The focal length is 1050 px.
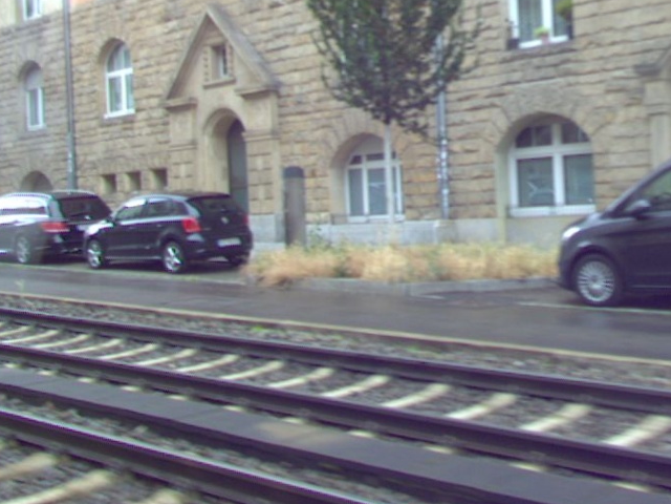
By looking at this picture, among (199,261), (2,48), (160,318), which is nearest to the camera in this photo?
(160,318)

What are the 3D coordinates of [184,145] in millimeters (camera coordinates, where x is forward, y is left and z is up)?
(26143, 3675, 2567)

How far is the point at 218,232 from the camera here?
63.9 feet

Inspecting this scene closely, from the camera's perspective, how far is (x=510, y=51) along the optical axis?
19.4 metres

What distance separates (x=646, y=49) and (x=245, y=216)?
802 centimetres

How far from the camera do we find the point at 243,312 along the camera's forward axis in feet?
44.1

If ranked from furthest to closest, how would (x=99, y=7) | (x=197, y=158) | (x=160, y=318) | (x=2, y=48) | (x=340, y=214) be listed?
(x=2, y=48) > (x=99, y=7) > (x=197, y=158) > (x=340, y=214) > (x=160, y=318)

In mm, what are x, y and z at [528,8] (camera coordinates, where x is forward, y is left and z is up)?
(19573, -3701, 4504)

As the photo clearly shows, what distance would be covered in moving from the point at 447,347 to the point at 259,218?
15334mm

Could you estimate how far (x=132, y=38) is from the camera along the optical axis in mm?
28005

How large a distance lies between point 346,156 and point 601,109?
6772 mm

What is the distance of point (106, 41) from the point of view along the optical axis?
1137 inches

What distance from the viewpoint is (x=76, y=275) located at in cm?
2103

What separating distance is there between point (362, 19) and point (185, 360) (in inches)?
325

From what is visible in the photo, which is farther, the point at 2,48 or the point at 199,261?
the point at 2,48

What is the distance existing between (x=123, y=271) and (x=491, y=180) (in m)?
7.48

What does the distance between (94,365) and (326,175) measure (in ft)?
45.6

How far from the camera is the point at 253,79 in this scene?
80.0 ft

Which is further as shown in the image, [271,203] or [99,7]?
[99,7]

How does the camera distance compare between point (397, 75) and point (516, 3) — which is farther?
point (516, 3)

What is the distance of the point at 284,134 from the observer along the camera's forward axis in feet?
78.1

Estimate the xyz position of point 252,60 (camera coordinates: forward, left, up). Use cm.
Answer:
(2413, 188, 428)

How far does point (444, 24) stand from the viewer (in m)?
16.6
